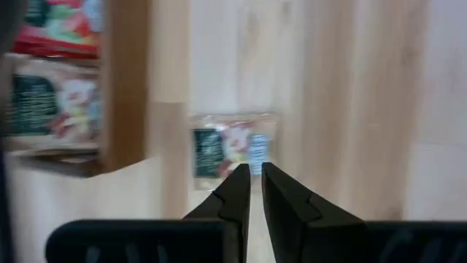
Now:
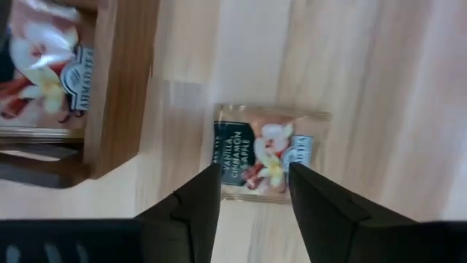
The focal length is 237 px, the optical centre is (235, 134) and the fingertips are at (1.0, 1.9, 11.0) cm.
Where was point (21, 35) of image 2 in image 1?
[62, 88]
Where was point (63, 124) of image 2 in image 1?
[91, 140]
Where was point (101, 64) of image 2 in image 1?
[106, 97]
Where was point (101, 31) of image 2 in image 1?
[103, 77]
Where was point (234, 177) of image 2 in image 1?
[211, 171]
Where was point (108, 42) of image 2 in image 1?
[108, 83]
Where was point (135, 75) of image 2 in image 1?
[134, 100]
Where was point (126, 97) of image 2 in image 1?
[128, 117]
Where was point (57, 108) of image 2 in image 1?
[86, 130]
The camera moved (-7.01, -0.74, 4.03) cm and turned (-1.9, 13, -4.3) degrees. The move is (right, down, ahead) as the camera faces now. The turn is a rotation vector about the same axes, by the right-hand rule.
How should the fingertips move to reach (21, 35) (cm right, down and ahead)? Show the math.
Match in image 1: (62, 88)
Lens distortion: small
Without the rotation = (62, 88) rotated by (1.9, -13, 4.3) degrees = (-35, 50)
Parallax in x = -35 - 21 = -56 px
Pixels from centre = -35 - 235 = -270 px
Depth = (focal length · move right - pixels from centre · move ahead) / parallax = (237 · (-7.01) - (-270) · 4.03) / (-56) = (-1661.37 - (-1088.1)) / (-56) = -573.27 / (-56) = 10.2 cm
Right of the camera = (x - centre x) · depth / focal length = (21 - 235) · 10.2 / 237 = -9.2 cm
Down from the camera = (y - centre y) · depth / focal length = (35 - 134) · 10.2 / 237 = -4.3 cm
Offset = (right, down, depth) - fingertips = (-9.2, -4.3, 10.2) - (1.0, 1.9, 11.0) = (-10.2, -6.2, -0.8) cm
Between the fingers? no
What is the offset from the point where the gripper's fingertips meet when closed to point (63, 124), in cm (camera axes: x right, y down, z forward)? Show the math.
Match in image 1: (91, 140)
Lens distortion: small
Without the rotation = (91, 140) rotated by (1.9, -13, 4.3) degrees = (4, 117)
Parallax in x = 4 - 63 = -59 px
Pixels from centre = 4 - 235 = -231 px
Depth = (focal length · move right - pixels from centre · move ahead) / parallax = (237 · (-7.01) - (-231) · 4.03) / (-59) = (-1661.37 - (-930.93)) / (-59) = -730.44 / (-59) = 12.4 cm
Right of the camera = (x - centre x) · depth / focal length = (63 - 235) · 12.4 / 237 = -9.0 cm
Down from the camera = (y - centre y) · depth / focal length = (124 - 134) · 12.4 / 237 = -0.5 cm
Offset = (right, down, depth) - fingertips = (-9.0, -0.5, 12.4) - (1.0, 1.9, 11.0) = (-10.0, -2.4, 1.4) cm
Between the fingers? no
